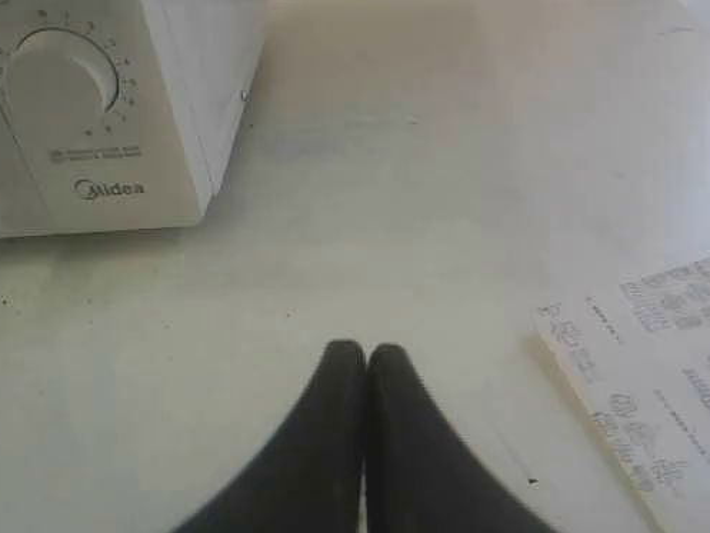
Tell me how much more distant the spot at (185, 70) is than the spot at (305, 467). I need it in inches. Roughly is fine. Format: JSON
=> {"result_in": 11}
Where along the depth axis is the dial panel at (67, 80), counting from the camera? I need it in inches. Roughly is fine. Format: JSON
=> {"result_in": 13}
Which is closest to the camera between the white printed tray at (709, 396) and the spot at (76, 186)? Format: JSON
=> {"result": "white printed tray at (709, 396)"}
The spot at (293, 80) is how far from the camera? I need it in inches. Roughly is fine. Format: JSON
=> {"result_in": 23}
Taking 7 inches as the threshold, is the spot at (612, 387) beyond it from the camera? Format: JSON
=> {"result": true}
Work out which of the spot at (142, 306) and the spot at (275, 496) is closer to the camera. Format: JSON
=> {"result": "spot at (275, 496)"}
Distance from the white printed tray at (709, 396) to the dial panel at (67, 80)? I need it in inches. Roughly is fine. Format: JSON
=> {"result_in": 12}
